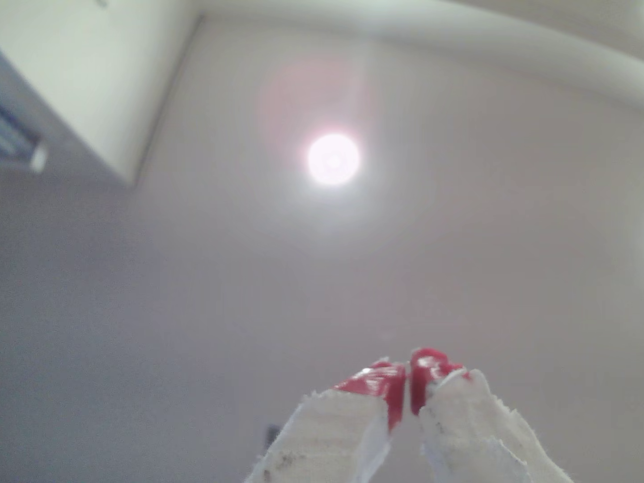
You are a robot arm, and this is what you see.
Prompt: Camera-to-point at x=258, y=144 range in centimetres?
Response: 77.6 cm.

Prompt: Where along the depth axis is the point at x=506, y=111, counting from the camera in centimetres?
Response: 79.0 cm.

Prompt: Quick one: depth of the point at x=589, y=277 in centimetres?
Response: 72.7 cm.

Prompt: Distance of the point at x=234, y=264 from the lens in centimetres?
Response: 73.8 cm.

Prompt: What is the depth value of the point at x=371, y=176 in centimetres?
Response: 76.4 cm.

